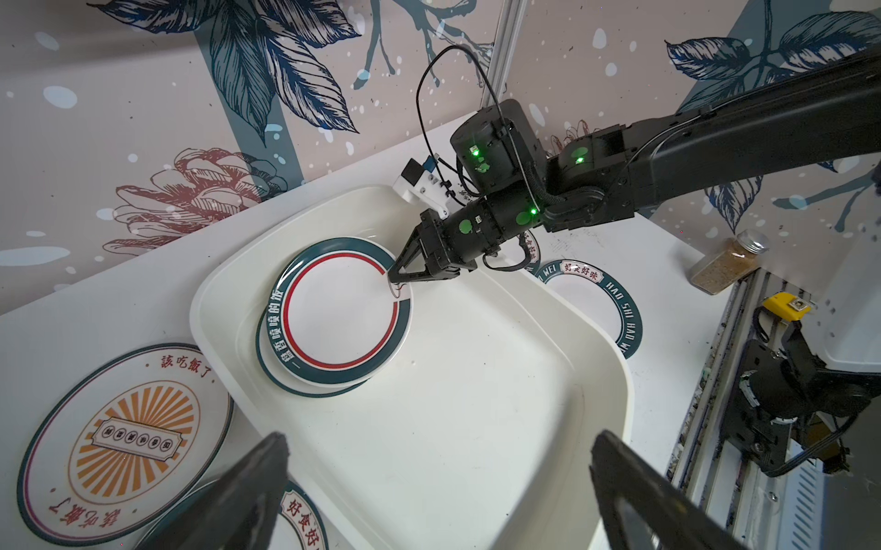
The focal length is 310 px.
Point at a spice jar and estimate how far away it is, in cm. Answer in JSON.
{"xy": [723, 266], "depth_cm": 53.5}
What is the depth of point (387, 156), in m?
0.693
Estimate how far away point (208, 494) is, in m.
0.070
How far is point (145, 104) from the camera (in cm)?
39.4
